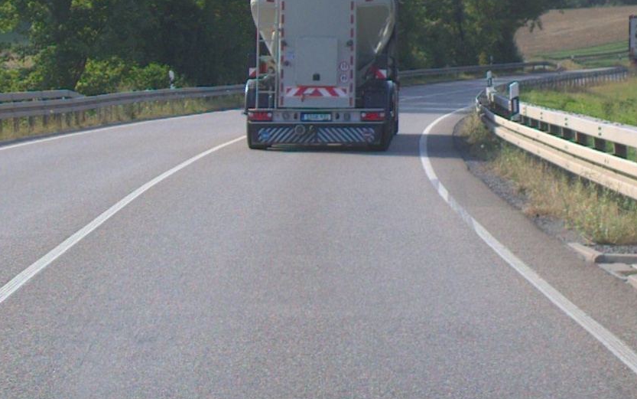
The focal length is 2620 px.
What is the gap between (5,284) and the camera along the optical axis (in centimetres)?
1794

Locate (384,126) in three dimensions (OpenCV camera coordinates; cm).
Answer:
(113, -124, 4504)

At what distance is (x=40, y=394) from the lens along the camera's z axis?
12.3 m

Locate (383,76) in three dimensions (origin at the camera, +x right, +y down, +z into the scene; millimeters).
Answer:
(1146, -2163, 46384)

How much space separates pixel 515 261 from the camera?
20.6 meters

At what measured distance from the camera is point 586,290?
60.1 feet

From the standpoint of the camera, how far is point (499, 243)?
2292 cm

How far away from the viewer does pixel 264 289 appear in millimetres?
17908

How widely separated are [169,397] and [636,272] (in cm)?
840

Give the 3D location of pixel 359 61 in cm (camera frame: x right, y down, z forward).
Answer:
(71, -234, 4475)

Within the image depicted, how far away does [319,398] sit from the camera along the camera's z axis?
12390 mm

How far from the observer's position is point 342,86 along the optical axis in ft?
148

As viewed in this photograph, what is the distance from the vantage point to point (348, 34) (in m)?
45.1

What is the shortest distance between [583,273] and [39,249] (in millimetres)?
4532
